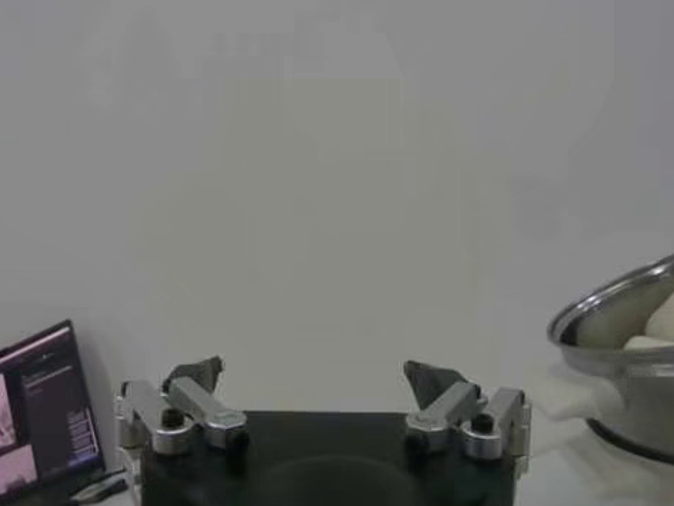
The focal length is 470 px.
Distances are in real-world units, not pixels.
1. Distance of the point at (344,180) relative to the point at (162,223)?
328 millimetres.
2. Distance of the point at (76,79) relative to the point at (590,288)?
926 millimetres.
3. Distance of the point at (304,142) relative to the point at (654,343)?
530 millimetres.
4. camera to the point at (304,142) distance pls
752 millimetres.
5. How far is the point at (162,223) from me, looking through this camera?
796 millimetres.
